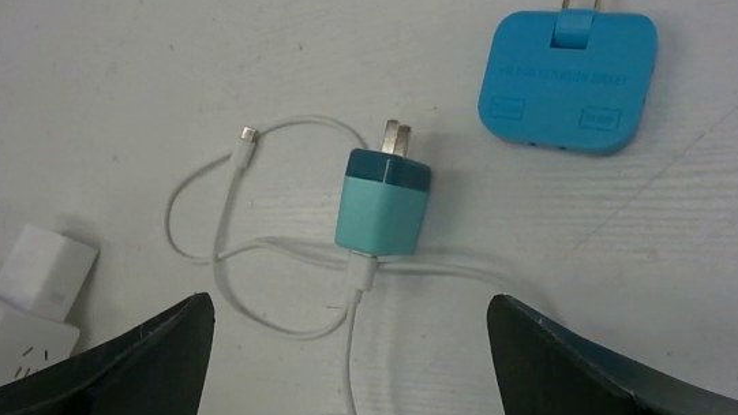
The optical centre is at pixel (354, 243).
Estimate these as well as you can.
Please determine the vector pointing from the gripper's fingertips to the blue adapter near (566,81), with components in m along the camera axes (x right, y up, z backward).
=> 0.087, 0.083, -0.066
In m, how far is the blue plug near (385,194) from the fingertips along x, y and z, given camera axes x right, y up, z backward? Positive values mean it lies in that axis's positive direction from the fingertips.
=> 0.014, 0.039, -0.079
